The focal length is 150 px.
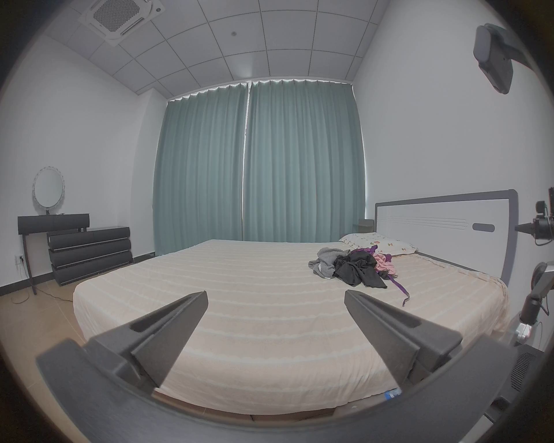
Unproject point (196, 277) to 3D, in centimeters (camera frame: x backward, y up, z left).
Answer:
(-65.2, -27.4, 38.9)

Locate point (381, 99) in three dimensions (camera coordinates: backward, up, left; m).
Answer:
(-1.191, 1.413, -1.213)

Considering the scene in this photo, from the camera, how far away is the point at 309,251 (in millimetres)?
1253

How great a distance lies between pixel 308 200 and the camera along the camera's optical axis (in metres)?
1.946

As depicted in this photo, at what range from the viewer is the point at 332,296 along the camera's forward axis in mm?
517

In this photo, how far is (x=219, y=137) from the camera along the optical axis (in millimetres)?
1970

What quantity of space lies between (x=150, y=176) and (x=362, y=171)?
3323 millimetres

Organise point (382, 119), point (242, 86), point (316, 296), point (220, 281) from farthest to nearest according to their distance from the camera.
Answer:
point (242, 86)
point (382, 119)
point (220, 281)
point (316, 296)

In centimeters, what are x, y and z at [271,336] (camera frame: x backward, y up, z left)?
(-32.9, -29.8, 1.2)

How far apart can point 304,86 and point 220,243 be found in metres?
2.599

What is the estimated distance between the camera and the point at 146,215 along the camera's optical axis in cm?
197.5

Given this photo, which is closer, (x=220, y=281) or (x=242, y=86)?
(x=220, y=281)

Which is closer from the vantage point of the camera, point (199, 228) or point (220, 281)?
point (220, 281)

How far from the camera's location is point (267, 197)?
1978 millimetres

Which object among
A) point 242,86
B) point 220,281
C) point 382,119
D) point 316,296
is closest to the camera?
point 316,296

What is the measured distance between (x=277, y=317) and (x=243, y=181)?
1843 millimetres

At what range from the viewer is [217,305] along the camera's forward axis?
17.76 inches

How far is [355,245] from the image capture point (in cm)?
129.1

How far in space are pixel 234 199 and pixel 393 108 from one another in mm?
2192

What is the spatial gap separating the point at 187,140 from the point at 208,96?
86.5cm

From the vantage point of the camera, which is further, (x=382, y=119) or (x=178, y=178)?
(x=178, y=178)

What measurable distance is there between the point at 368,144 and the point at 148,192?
11.213ft

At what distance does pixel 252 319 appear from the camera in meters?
0.398
